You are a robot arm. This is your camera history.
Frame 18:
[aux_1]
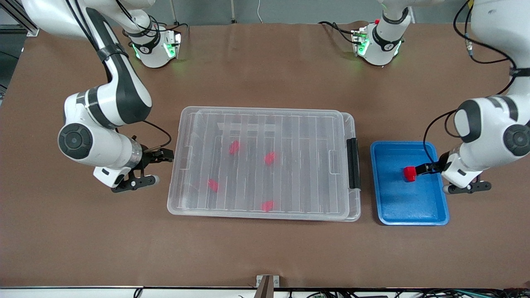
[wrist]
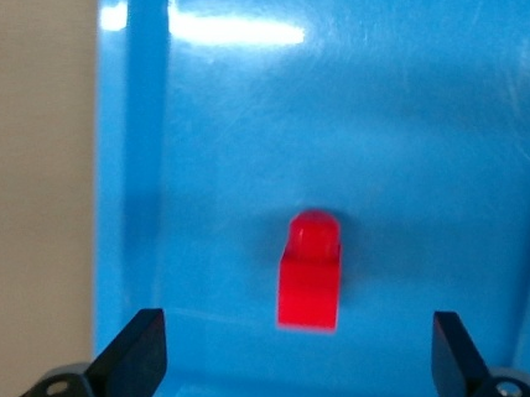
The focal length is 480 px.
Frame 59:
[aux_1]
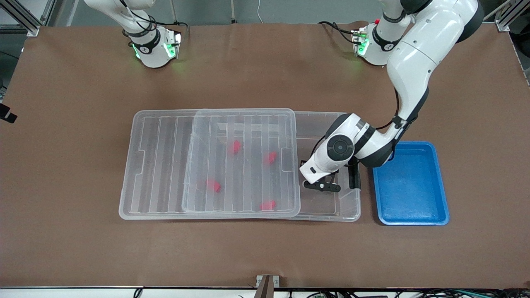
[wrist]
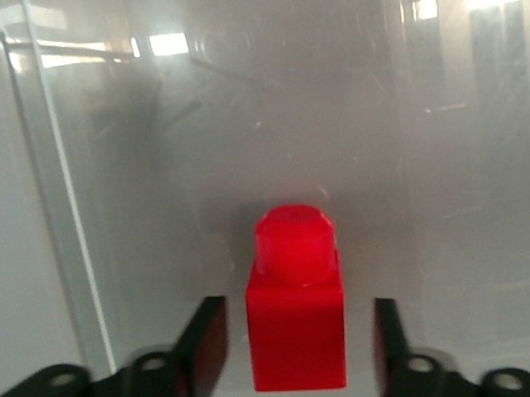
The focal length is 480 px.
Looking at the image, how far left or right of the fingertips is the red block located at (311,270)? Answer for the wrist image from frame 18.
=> right by 2 mm
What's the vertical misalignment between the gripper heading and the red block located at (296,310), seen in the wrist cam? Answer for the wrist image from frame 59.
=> up by 17 mm
